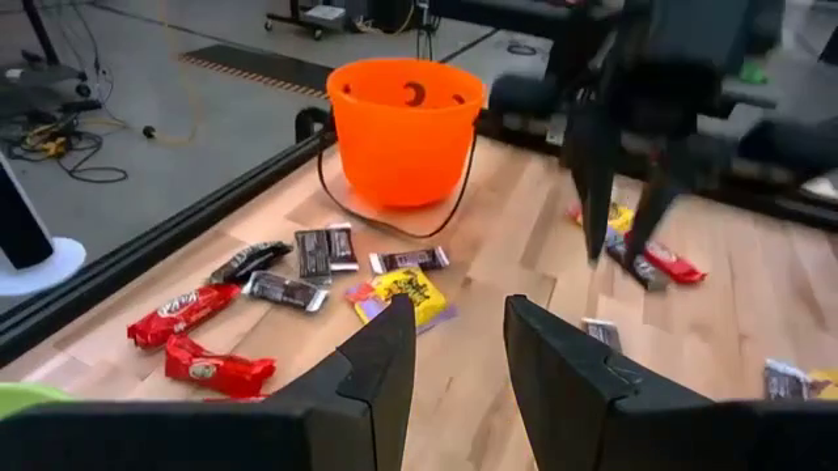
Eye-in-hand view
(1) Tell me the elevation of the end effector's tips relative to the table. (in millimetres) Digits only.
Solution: 219
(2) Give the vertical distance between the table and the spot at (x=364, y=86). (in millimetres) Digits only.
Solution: 105
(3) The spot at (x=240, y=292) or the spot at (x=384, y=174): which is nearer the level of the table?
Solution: spot at (x=240, y=292)
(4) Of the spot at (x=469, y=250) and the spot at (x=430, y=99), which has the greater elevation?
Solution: spot at (x=430, y=99)
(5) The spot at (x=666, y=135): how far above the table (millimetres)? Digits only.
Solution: 207
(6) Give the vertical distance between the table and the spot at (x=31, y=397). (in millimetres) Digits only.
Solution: 113
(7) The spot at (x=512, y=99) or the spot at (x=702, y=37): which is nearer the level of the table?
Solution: spot at (x=512, y=99)
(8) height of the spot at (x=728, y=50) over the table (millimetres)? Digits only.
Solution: 260
